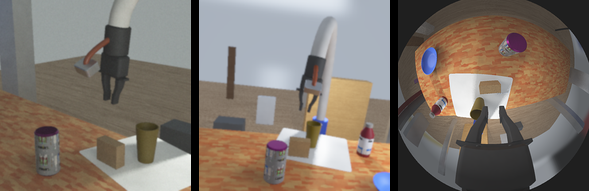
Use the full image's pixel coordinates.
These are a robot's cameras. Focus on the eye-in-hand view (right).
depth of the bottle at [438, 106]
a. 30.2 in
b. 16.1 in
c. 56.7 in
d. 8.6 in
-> d. 8.6 in
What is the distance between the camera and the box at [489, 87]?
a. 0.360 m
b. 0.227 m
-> b. 0.227 m
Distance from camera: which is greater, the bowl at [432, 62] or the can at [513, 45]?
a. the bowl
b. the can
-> a. the bowl
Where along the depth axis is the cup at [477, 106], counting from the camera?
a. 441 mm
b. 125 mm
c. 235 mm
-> c. 235 mm
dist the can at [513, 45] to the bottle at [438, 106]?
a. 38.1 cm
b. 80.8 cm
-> a. 38.1 cm
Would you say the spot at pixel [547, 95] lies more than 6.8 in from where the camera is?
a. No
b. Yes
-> b. Yes
